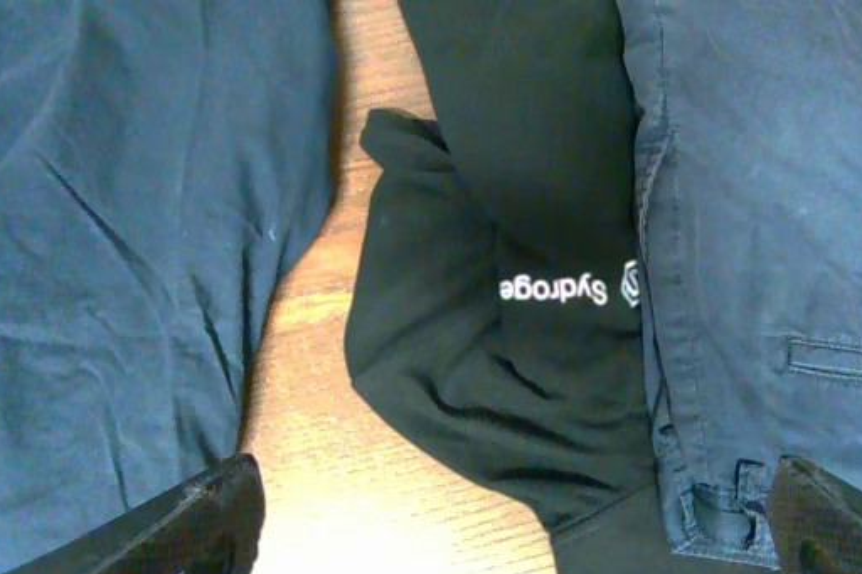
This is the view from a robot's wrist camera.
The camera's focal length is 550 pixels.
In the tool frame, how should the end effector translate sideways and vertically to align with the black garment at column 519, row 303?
Right by 0.2 cm, down by 3.8 cm.
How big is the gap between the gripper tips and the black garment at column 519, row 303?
16.8 cm.
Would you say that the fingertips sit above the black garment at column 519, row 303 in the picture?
No.
